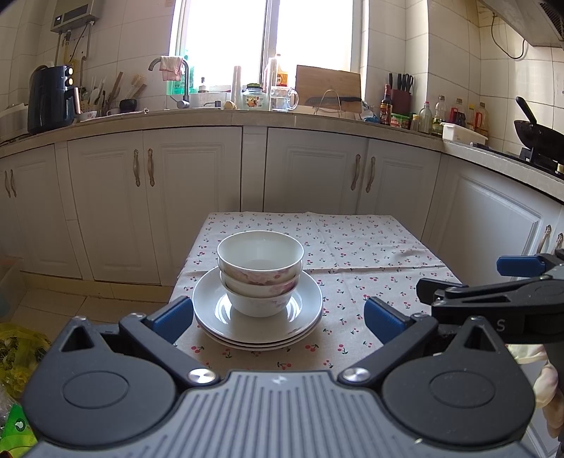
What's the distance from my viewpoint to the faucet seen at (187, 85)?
About 1.040 meters
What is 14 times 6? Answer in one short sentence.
14 times 6 is 84.
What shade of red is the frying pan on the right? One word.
Black
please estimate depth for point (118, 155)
About 0.817 meters
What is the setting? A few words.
A home kitchen
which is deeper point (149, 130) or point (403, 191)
Point (403, 191)
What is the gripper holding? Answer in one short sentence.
The gripper isn't holding anything.
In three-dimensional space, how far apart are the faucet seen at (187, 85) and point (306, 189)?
About 0.767 meters
